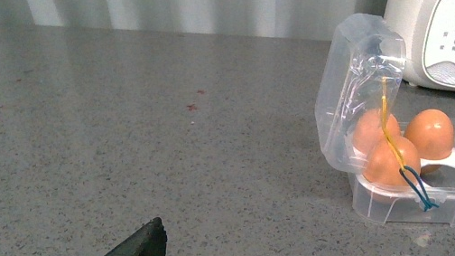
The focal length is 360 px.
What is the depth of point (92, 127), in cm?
38.5
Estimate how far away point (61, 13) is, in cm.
73.3
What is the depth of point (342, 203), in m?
0.293
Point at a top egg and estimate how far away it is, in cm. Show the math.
Position in the image: (430, 131)
Opposite edges: (418, 115), (448, 155)
Apparent size = sqrt((448 - 418)^2 + (155 - 115)^2) = 50 px
True size ≈ 4.2 cm
Distance = focal length * true size / apparent size = 360 * 4.2 / 50 = 30.2 cm
